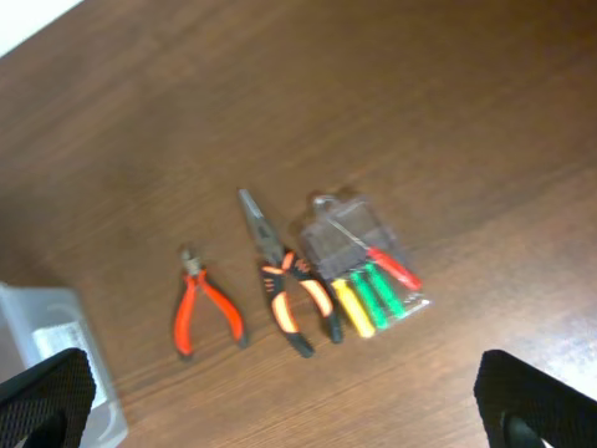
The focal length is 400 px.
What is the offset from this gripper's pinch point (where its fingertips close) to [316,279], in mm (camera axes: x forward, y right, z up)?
(278, 20, -16)

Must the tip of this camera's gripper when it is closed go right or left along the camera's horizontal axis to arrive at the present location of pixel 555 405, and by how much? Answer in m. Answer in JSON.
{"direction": "right", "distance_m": 0.048}

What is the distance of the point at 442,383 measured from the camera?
0.357m

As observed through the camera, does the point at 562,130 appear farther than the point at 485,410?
Yes

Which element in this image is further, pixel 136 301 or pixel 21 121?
pixel 21 121

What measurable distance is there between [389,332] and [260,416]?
0.144 meters

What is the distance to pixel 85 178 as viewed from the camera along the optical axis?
421mm

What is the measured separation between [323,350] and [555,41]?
349mm

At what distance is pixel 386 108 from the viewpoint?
0.384m

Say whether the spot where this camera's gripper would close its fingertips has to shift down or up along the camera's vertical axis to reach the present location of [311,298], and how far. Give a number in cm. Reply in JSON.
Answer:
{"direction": "down", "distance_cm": 3.5}

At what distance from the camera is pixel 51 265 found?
41.8cm

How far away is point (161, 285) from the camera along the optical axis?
0.400 meters

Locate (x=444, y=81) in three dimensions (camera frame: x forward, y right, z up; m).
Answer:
(0.379, 0.135, 0.132)

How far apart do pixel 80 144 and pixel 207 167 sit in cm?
14.8

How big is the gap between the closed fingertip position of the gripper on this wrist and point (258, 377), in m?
0.307

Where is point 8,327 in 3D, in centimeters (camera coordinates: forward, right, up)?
(41.6, -31.1, -11.1)

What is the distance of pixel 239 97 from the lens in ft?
1.328

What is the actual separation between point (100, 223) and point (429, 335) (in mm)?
343

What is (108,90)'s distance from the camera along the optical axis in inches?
16.77

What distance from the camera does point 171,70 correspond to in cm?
41.8

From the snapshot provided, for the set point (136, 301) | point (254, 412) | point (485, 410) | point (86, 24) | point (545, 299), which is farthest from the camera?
point (86, 24)

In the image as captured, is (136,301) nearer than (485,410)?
No

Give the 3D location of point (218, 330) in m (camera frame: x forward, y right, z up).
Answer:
(0.388, -0.078, -0.103)

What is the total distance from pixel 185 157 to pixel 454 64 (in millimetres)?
274

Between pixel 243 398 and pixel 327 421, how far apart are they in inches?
3.19

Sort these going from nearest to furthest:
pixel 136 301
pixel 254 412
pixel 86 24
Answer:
pixel 254 412 → pixel 136 301 → pixel 86 24

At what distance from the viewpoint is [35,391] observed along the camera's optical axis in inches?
2.85
